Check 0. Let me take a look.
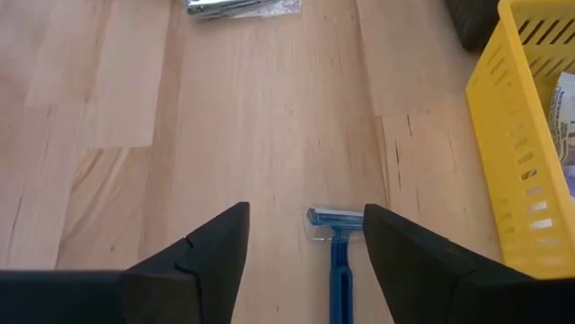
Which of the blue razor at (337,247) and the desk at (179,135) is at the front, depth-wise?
The blue razor.
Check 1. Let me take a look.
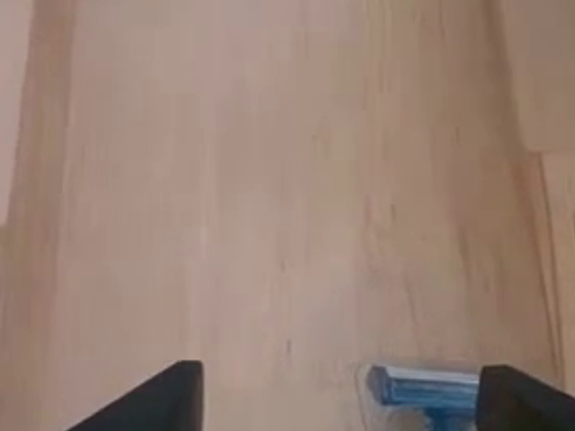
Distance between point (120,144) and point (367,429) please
Approx. 10.1 cm.
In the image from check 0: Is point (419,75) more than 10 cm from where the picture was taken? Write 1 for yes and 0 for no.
1
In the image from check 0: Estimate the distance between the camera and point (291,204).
Approx. 16.4 cm.
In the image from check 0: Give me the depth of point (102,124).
Approx. 18.5 cm.
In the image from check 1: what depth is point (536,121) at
Approx. 18.3 cm.
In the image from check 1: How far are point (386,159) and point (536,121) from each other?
Approx. 4.2 cm.
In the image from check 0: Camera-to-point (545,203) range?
Approx. 11.3 cm.
